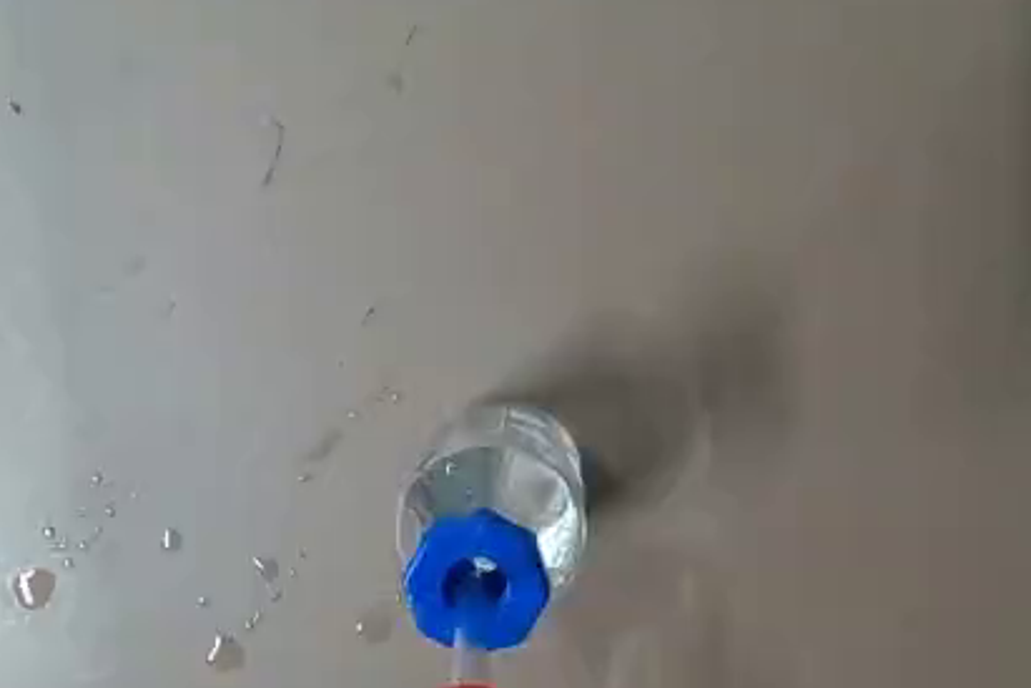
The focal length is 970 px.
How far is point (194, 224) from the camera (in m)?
0.324
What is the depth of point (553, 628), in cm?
35.7
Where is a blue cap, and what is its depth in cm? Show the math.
Location: (475, 573)
Endpoints: (405, 580), (545, 580)
Apparent size = 545 − 405 = 140 px
Actual size ≈ 3.5 cm
Distance from the camera = focal length × actual size ÷ apparent size = 970 × 3.5 ÷ 140 = 24.2 cm
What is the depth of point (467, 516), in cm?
24.4
